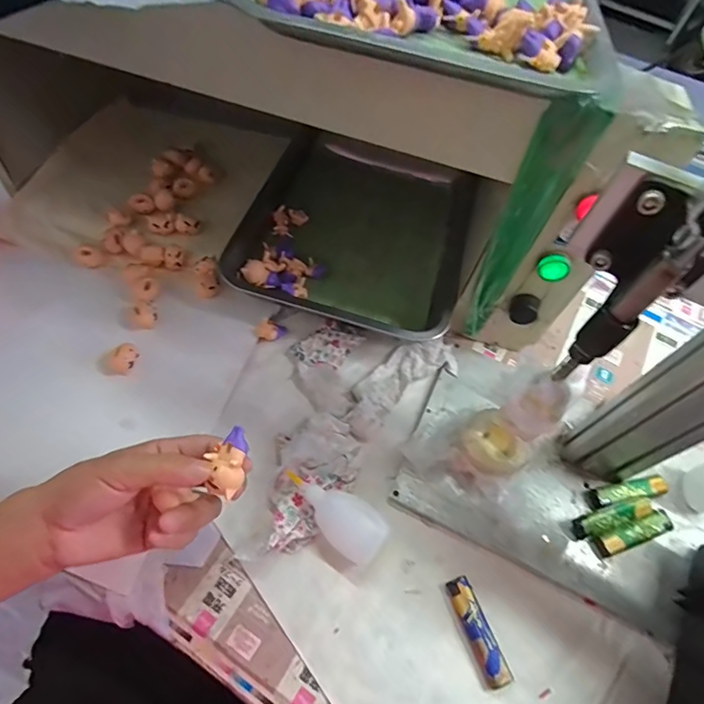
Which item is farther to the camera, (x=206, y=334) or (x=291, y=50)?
(x=206, y=334)

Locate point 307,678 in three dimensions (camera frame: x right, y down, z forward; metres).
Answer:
(-0.034, 0.253, 0.345)

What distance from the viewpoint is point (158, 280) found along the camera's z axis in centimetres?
51.7

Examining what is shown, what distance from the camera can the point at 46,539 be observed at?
28.7cm

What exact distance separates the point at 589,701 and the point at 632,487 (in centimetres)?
19.1

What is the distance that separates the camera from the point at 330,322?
1.680 feet

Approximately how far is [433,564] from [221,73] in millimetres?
465

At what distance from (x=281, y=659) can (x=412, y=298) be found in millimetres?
383

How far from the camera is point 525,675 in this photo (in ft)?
1.185

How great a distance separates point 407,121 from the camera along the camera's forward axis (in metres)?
0.400

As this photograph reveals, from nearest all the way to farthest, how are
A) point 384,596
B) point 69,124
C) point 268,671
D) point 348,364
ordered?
point 268,671 < point 384,596 < point 348,364 < point 69,124

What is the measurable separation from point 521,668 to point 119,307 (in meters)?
0.517

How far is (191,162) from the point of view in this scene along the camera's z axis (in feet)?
1.975

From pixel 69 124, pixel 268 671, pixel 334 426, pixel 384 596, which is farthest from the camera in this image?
pixel 69 124

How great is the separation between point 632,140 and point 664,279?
6.08 inches

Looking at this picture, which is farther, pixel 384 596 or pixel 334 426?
pixel 334 426

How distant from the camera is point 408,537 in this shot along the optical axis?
0.408 metres

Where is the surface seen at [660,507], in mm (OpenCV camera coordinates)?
(299, 151, 432)

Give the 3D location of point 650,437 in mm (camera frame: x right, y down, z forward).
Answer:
(259, 74, 387)

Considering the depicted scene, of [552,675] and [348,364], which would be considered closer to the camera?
[552,675]

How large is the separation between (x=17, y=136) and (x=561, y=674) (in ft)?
2.939

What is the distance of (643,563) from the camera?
413 millimetres

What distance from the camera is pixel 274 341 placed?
0.497 meters
